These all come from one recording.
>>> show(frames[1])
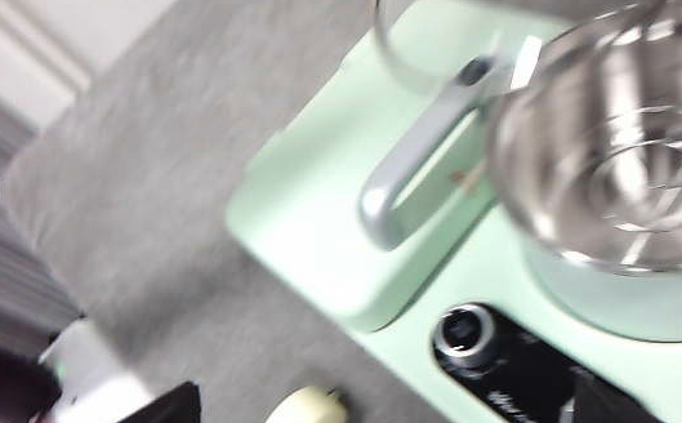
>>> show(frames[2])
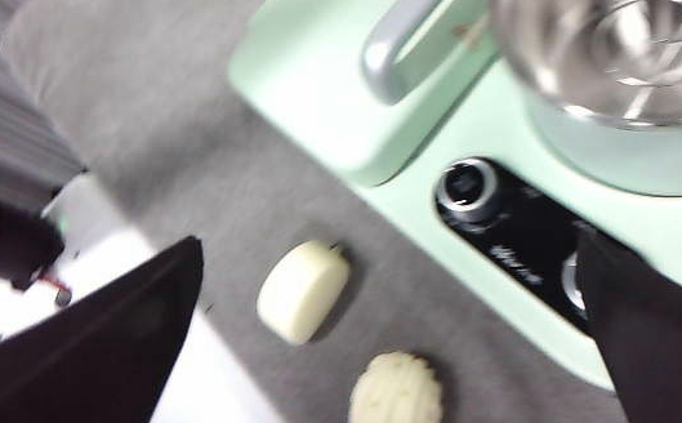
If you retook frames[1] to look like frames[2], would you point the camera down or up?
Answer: down
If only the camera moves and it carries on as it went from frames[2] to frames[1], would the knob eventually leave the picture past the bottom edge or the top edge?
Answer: the bottom edge
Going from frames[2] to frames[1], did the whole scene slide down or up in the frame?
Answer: down
